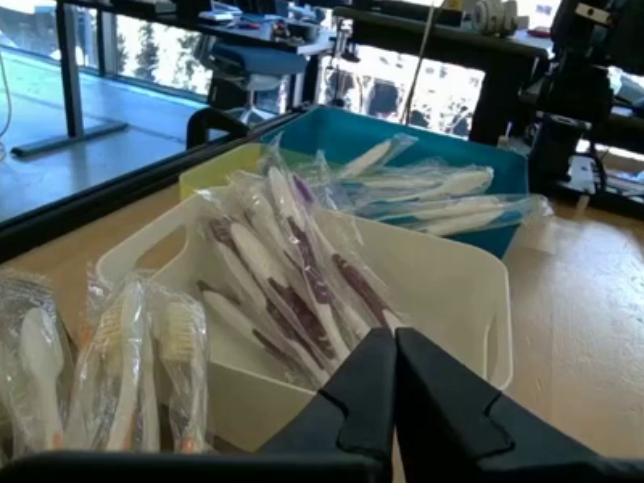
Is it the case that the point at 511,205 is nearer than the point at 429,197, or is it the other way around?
the point at 511,205

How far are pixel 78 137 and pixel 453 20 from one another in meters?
2.574

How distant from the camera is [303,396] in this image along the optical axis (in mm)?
229

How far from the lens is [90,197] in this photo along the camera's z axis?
1.474 ft

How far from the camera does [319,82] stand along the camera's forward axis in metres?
2.449

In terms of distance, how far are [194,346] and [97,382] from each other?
0.134 ft

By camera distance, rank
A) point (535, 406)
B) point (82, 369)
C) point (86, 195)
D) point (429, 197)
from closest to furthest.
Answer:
point (82, 369) → point (535, 406) → point (429, 197) → point (86, 195)

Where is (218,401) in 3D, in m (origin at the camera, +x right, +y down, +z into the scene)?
(-0.050, 0.078, 0.251)

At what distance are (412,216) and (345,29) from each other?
3.115 feet

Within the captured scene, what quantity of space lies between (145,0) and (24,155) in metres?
1.139

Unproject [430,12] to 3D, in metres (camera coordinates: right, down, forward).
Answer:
(0.219, -0.459, 1.049)

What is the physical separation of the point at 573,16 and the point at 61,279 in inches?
18.58

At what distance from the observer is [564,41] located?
47.4 cm

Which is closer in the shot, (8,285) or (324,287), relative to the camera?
(8,285)

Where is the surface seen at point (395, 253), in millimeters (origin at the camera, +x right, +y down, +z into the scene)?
(47, 8, 333)

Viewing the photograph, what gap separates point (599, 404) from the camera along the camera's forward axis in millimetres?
330

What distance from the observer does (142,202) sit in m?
0.495

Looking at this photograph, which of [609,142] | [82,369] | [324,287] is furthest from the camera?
[609,142]

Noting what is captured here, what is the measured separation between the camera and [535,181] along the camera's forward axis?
27.19 inches

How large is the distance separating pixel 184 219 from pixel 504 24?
936mm

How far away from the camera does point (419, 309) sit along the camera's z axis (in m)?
0.334

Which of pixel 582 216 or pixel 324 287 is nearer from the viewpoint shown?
pixel 324 287

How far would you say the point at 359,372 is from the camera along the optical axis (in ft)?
0.265
